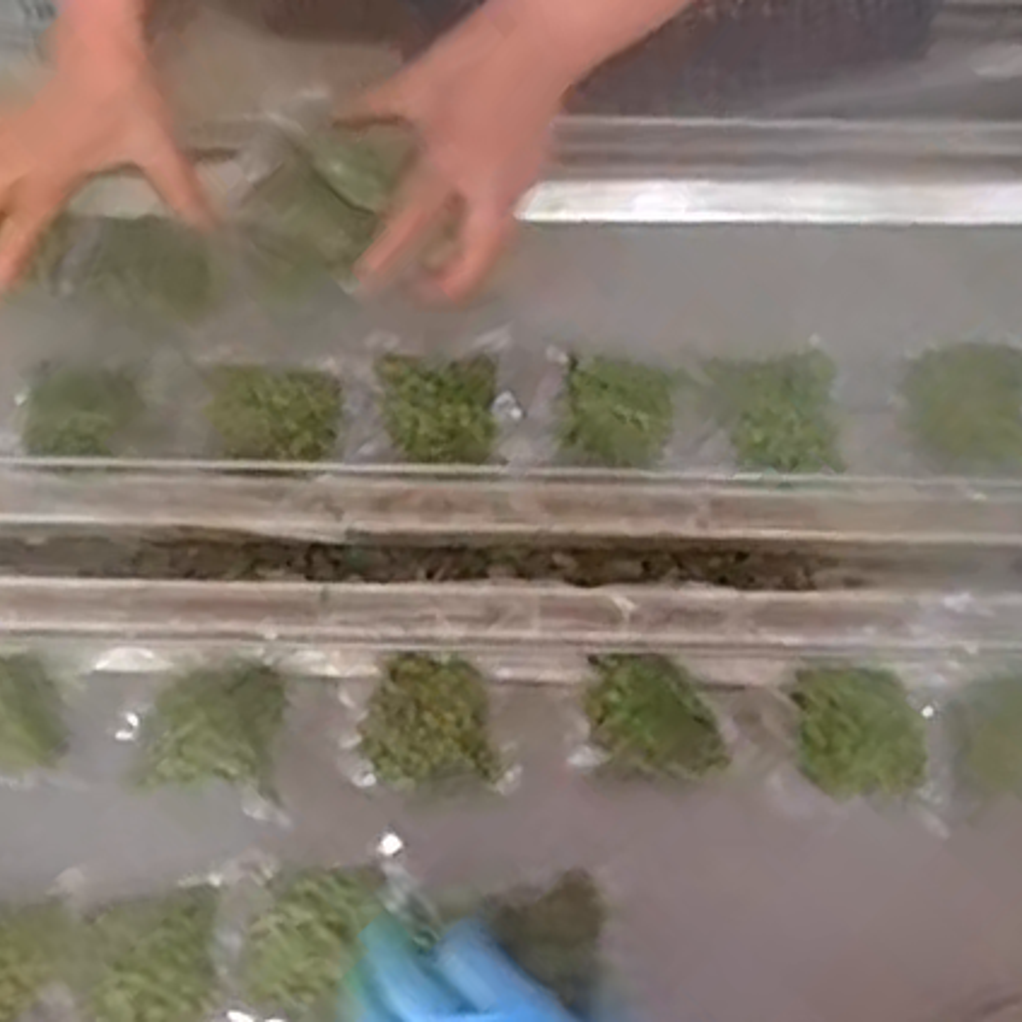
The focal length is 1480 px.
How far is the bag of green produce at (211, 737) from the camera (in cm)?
68.3
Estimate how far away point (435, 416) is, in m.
0.766
